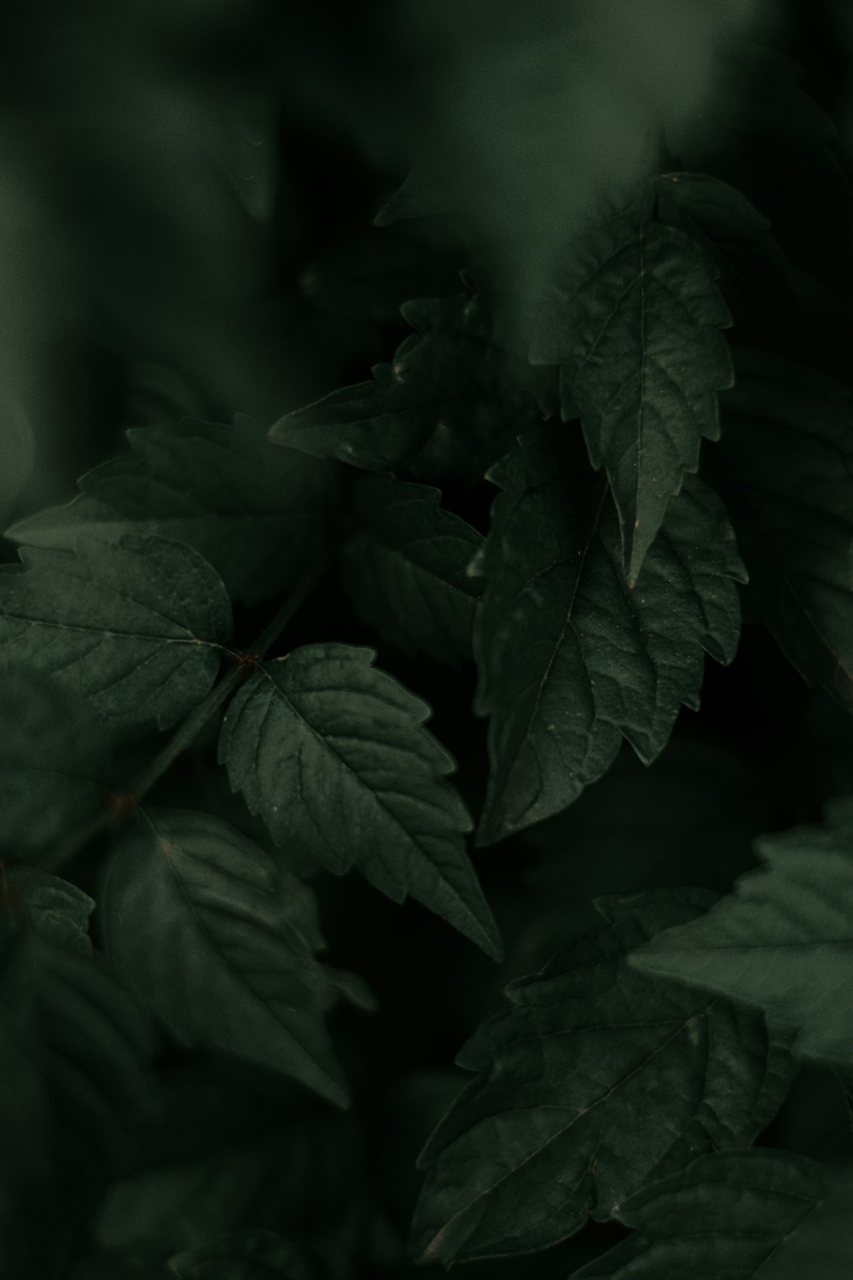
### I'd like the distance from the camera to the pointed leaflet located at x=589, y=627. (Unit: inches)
About 11.1 inches from the camera.

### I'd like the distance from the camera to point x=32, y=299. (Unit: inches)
About 11.8 inches from the camera.

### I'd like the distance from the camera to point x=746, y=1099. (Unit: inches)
About 11.4 inches from the camera.

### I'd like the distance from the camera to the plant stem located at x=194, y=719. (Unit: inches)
About 11.9 inches from the camera.

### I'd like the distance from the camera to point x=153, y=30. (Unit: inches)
About 11.2 inches from the camera.

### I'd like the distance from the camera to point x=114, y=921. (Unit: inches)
About 11.4 inches from the camera.

